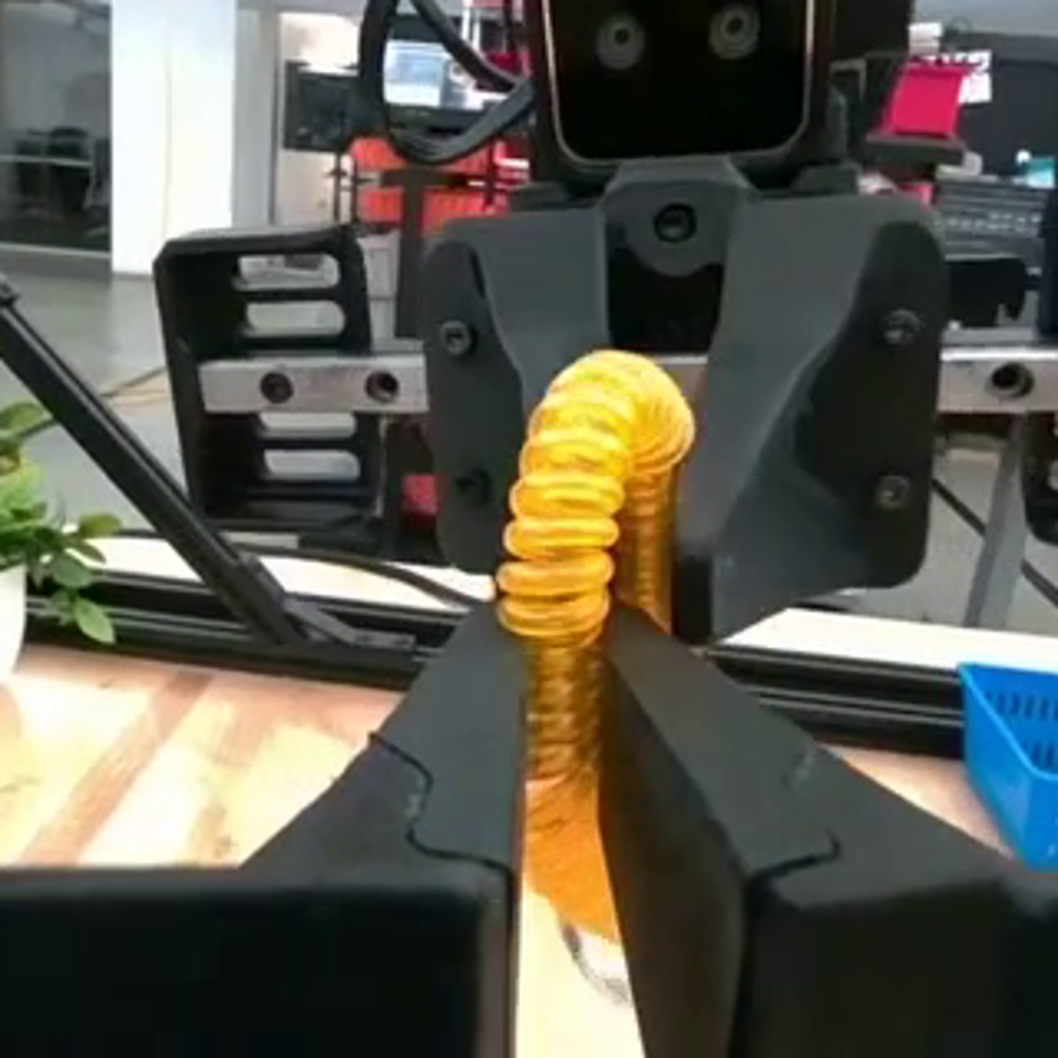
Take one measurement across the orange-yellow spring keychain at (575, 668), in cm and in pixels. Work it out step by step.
Actual span ≈ 5.3 cm
Endpoints: (547, 896), (614, 351)
Apparent span = √((614 − 547)² + (896 − 351)²) = 549 px
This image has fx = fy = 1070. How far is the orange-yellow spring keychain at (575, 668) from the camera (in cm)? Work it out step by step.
Depth = focal length × actual span / apparent span = 1070 × 5.3 / 549 = 10.3 cm
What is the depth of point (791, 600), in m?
0.15
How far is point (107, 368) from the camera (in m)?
3.73
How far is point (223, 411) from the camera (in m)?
0.20
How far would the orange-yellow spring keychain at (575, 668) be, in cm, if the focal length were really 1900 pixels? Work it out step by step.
Depth = focal length × actual span / apparent span = 1900 × 5.3 / 549 = 18.3 cm
